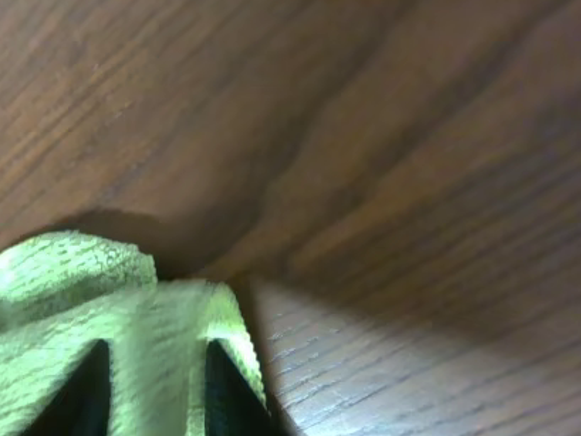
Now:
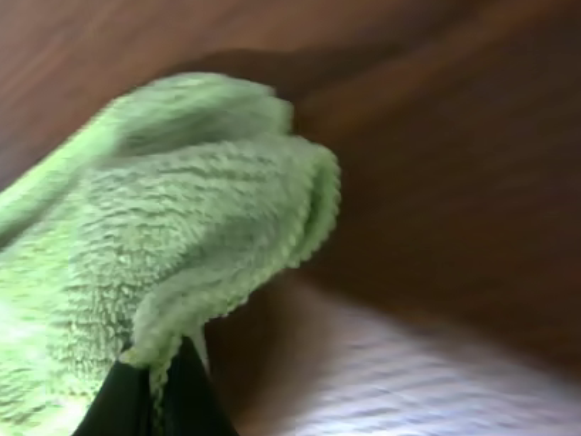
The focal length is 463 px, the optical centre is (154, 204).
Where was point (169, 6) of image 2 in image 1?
[18, 221]
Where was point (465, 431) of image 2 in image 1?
out of view
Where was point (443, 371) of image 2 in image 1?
out of view
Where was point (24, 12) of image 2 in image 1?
out of view
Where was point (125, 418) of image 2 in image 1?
on the gripper
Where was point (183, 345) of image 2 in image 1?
on the gripper
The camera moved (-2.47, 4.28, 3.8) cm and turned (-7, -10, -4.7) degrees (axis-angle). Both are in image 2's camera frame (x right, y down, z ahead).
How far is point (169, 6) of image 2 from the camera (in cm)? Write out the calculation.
Same point in image 1: (18, 221)
Lens distortion: small
Corrected for the turn = (18, 221) rotated by (7, 10, 4.7) degrees = (103, 157)
Parallax in y = 157 - 6 = 151 px
Pixels from centre = 157 - 204 = -47 px
Depth = (focal length · move down - pixels from centre · move ahead) / parallax = (463 · 4.28 - (-47) · 3.8) / 151 = (1981.64 - (-178.6)) / 151 = 2160.24 / 151 = 14.3 cm
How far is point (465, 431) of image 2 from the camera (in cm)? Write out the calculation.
Same point in image 1: out of view, so can't triangulate
Depth by eye ≈ 10.0 cm
